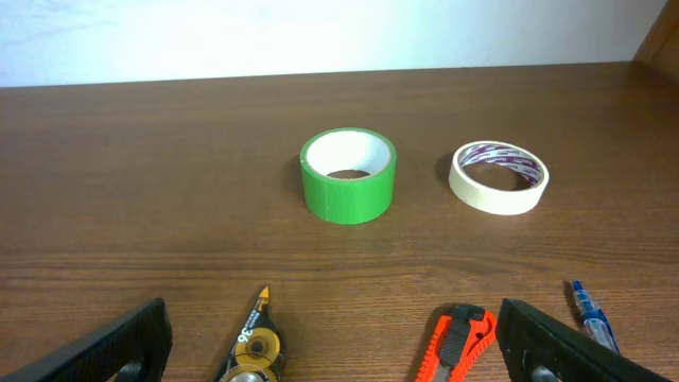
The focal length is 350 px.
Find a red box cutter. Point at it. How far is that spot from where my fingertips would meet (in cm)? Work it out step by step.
Where the fingertips would meet: at (335, 316), depth ≈ 9.5 cm
Red box cutter: at (463, 335), depth ≈ 22.6 cm
Forward = object depth − fingertip depth = 22.6 − 9.5 = 13.1 cm
Right of the fingertips ≈ 8.4 cm
Down from the fingertips ≈ 6.2 cm
Straight-line distance = √(forward² + right² + down²) = √(13.1² + 8.4² + 6.2²) = 16.8 cm
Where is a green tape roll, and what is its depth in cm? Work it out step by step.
Pixel: (345, 201)
Opposite edges: (302, 175), (394, 175)
Span in the image = 394 − 302 = 92 px
Physical span ≈ 8.2 cm
Depth = focal length × physical span / span in the image = 350 × 8.2 / 92 = 31.2 cm
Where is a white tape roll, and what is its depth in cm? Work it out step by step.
Pixel: (499, 202)
Opposite edges: (451, 166), (543, 189)
Span in the image = √((543 − 451)² + (189 − 166)²) = 95 px
Physical span ≈ 8.5 cm
Depth = focal length × physical span / span in the image = 350 × 8.5 / 95 = 31.3 cm
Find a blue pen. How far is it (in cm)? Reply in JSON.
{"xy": [595, 322], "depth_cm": 23.4}
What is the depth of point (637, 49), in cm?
59.5
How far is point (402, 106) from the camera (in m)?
0.50
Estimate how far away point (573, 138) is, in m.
0.42
